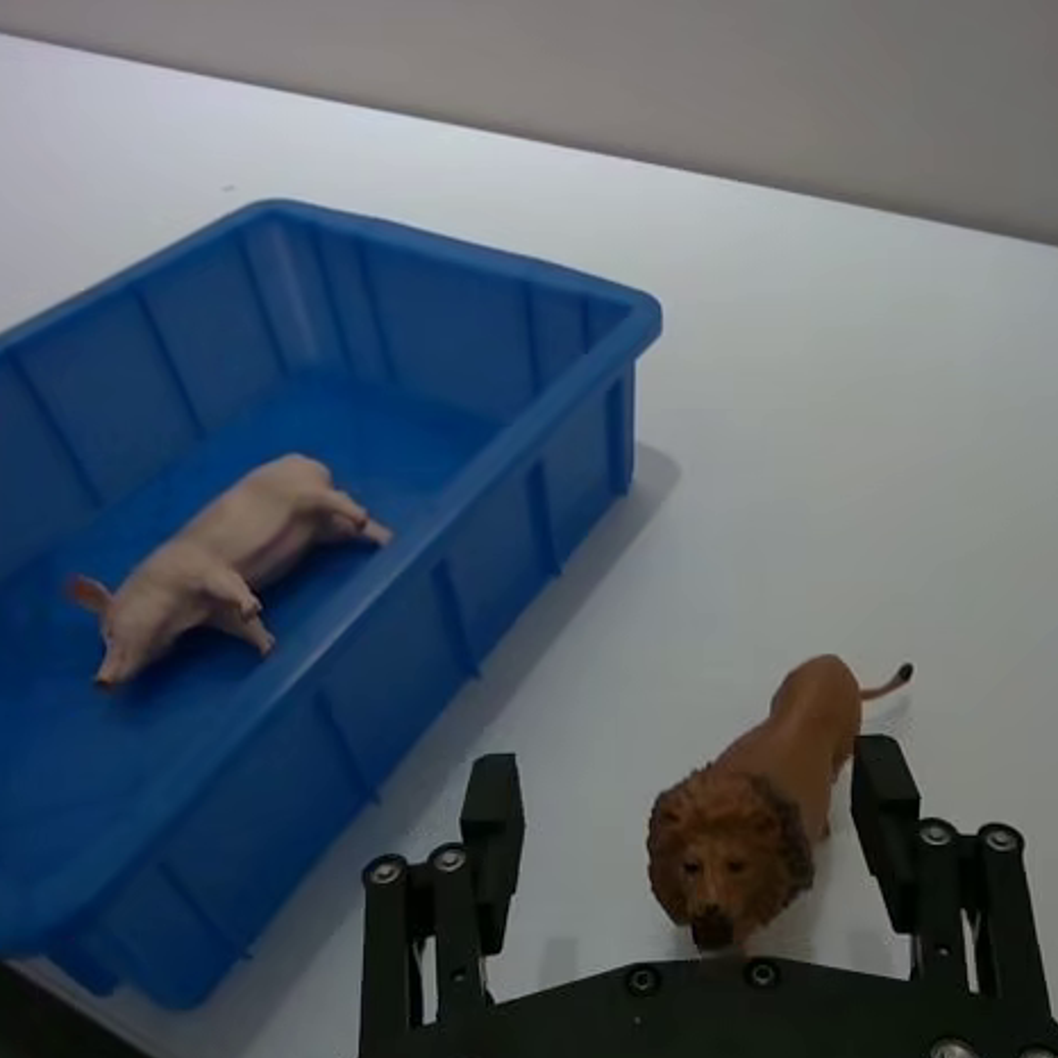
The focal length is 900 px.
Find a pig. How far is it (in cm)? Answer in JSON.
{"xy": [259, 527], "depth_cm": 27.6}
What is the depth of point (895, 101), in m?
0.472
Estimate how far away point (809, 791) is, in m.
0.187
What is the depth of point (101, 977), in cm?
18.0
